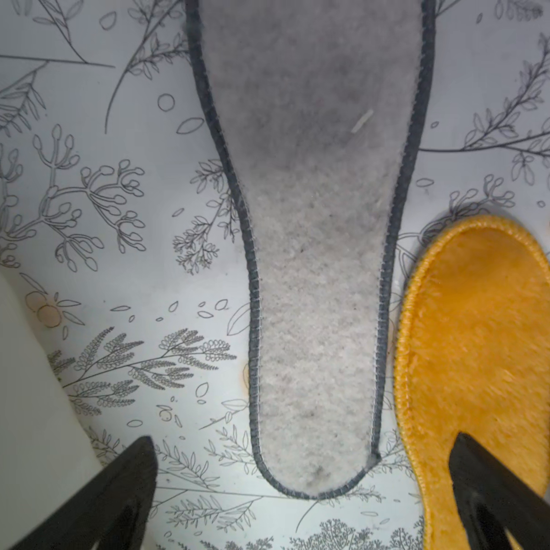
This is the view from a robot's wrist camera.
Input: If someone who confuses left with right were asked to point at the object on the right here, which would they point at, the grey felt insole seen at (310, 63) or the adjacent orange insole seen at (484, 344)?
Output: the grey felt insole
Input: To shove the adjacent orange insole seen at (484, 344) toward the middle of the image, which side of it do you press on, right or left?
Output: right
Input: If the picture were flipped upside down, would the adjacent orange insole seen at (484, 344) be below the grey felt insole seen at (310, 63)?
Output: no
